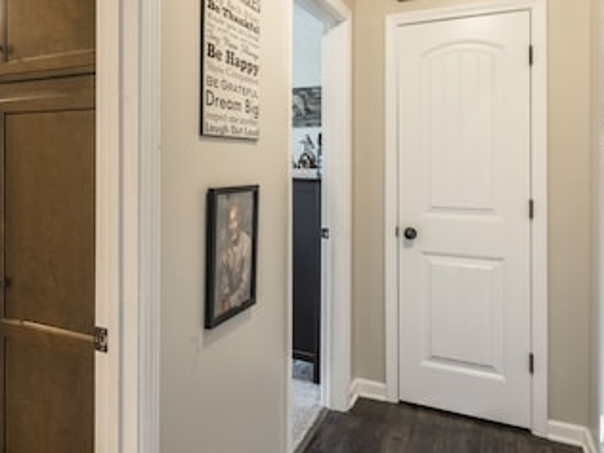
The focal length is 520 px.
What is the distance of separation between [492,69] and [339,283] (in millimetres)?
1384

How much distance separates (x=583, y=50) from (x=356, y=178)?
1.24 m

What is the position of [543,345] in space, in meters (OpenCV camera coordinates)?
(1.14, 0.55, 2.93)

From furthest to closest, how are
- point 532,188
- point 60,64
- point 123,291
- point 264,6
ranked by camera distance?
point 532,188 > point 264,6 > point 60,64 > point 123,291

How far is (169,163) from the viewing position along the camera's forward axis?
1.25m

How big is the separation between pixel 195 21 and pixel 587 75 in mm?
2132

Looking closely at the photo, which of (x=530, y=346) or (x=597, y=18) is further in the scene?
(x=530, y=346)

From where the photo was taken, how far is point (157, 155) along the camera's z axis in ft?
3.86

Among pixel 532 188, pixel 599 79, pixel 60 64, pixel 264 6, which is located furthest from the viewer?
pixel 532 188

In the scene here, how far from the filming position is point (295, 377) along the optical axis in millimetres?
3485

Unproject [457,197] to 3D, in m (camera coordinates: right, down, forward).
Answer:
(0.79, -0.17, 2.97)

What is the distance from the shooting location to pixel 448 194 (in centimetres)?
298

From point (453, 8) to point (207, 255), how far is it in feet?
6.95

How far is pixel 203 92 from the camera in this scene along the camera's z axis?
1.37 m

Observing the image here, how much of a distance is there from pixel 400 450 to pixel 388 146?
1517 millimetres

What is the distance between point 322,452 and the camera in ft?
8.71

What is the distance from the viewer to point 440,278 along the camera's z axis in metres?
3.05

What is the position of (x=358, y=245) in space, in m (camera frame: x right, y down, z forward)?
(0.29, 0.09, 3.15)

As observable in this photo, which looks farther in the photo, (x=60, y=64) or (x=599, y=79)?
(x=599, y=79)

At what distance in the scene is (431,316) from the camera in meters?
3.09

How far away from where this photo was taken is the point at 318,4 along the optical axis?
2450mm

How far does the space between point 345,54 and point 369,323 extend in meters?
1.54

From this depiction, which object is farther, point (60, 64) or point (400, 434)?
point (400, 434)
